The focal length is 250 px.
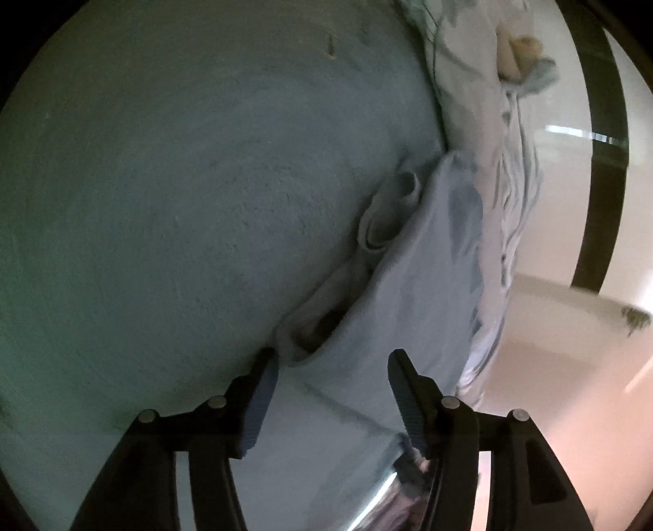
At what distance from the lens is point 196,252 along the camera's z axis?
0.10m

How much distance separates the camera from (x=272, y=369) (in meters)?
0.13

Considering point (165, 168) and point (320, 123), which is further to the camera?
point (320, 123)

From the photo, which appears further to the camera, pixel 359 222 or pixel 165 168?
pixel 359 222

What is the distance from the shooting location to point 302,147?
0.12 metres

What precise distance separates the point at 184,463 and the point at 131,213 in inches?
5.46

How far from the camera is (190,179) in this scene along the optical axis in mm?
87

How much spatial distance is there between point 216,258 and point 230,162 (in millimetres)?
44

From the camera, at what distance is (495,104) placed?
0.18 m

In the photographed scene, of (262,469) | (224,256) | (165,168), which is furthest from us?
(262,469)

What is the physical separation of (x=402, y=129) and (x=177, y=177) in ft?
0.58

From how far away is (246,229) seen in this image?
0.11 meters

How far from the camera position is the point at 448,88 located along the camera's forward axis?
0.16 meters

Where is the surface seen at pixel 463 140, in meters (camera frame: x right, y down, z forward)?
(0.137, -0.144, 0.199)

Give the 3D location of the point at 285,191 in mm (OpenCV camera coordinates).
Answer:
(-22, -47, 122)

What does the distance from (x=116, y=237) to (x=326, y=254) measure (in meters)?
0.11

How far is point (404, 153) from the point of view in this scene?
0.603 feet

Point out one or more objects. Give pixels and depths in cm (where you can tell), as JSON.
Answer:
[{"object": "teal bedspread", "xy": [204, 204], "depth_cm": 9.5}, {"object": "light blue garment", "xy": [412, 294]}]
